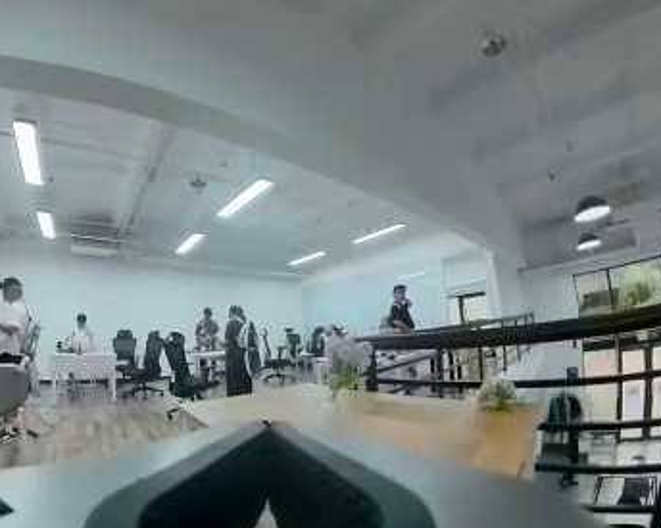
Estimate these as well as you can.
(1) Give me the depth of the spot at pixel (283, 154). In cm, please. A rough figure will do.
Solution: 161 cm.
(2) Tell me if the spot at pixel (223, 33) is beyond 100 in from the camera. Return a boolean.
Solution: False
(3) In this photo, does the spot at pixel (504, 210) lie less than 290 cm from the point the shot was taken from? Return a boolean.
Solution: False
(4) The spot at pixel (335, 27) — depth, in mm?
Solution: 2091 mm.
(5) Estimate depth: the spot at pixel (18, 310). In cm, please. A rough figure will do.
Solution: 163 cm.
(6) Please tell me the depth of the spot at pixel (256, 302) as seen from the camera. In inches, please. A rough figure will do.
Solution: 230 in.
